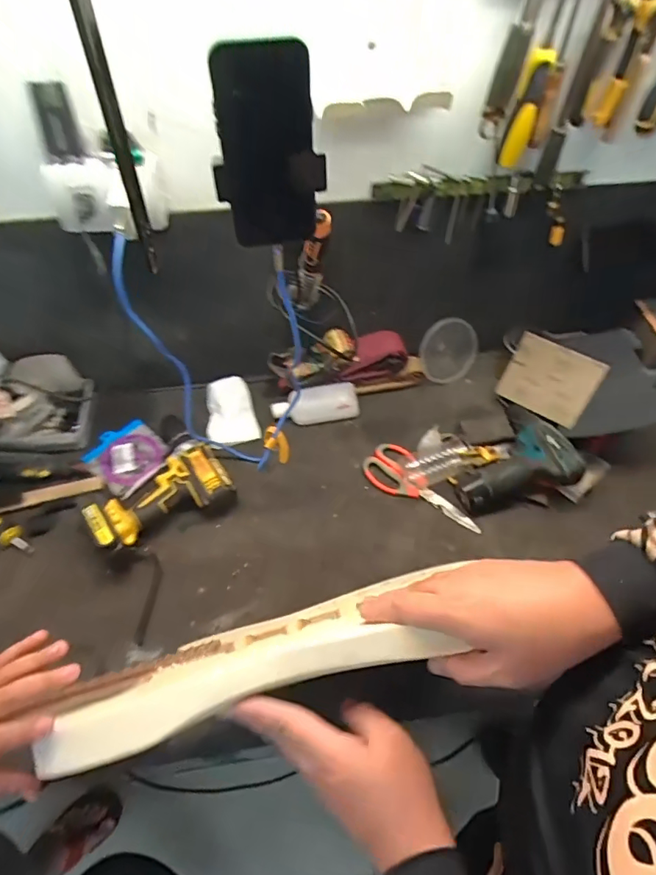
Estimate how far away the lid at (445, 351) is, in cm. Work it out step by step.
Edges: (448, 317), (448, 384)
Physical size parallel to the image plane ≈ 12.1 cm
Size in pixels = 384 - 317 = 67 px
Focal length ≈ 500 px
Depth = focal length × physical size / size in pixels = 500 × 12.1 / 67 = 90.3 cm
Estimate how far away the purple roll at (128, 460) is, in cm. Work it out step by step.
Edges: (103, 481), (159, 438)
Physical size parallel to the image plane ≈ 11.6 cm
Size in pixels = √((159 - 103)² + (481 - 438)²) = 71 px
Depth = focal length × physical size / size in pixels = 500 × 11.6 / 71 = 81.7 cm
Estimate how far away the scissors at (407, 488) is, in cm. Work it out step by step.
Edges: (364, 477), (479, 528)
Physical size parallel to the image plane ≈ 19.8 cm
Size in pixels = √((479 - 364)² + (528 - 477)²) = 126 px
Depth = focal length × physical size / size in pixels = 500 × 19.8 / 126 = 78.6 cm
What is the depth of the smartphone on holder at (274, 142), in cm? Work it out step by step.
Edges: (262, 39), (272, 246)
Physical size parallel to the image plane ≈ 16.8 cm
Size in pixels = √((272 - 262)² + (246 - 39)²) = 207 px
Depth = focal length × physical size / size in pixels = 500 × 16.8 / 207 = 40.6 cm
